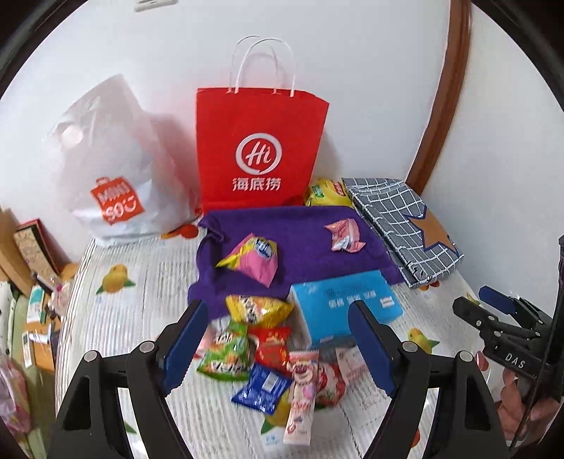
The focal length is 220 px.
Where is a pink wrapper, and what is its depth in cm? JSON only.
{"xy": [343, 234], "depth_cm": 41.0}
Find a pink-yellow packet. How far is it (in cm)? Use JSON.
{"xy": [255, 259], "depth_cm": 30.7}
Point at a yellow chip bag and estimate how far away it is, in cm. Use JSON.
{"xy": [327, 192], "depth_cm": 51.6}
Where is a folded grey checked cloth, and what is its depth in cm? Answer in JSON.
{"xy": [405, 226], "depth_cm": 49.3}
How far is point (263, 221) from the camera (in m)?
0.45
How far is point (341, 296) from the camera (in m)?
0.28
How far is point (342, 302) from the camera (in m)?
0.27
